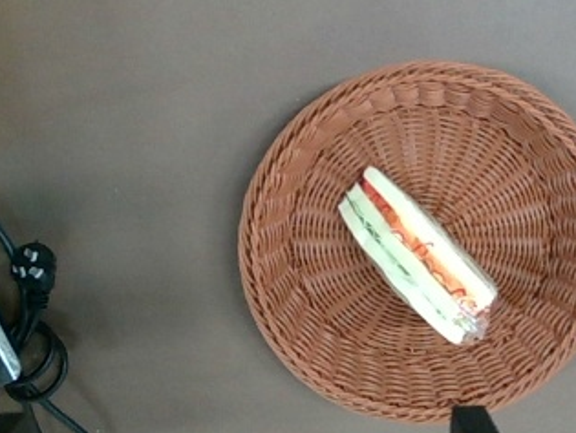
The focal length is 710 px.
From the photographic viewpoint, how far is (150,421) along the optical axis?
665 mm

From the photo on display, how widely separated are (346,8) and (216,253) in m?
0.233

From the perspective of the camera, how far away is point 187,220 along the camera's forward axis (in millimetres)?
614

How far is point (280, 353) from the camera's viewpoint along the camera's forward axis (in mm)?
584

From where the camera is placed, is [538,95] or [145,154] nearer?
[538,95]

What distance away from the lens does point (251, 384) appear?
2.129 feet

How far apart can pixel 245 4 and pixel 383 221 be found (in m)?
0.206

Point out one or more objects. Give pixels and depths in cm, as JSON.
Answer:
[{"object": "basket", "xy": [531, 154], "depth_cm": 56.1}, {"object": "sandwich", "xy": [414, 256], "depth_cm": 51.1}]

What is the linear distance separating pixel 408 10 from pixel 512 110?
11.7 cm

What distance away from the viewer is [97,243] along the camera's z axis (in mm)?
625

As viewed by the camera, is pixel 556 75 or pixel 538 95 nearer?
pixel 538 95

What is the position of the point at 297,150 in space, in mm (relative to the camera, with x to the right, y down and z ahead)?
(8, -51, 546)

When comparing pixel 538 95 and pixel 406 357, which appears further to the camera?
pixel 406 357

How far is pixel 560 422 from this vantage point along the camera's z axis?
638 mm

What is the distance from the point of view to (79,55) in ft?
1.923

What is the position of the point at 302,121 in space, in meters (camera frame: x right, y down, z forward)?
(0.012, -0.072, 0.532)

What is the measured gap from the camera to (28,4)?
0.579m

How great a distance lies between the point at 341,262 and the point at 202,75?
0.636 ft
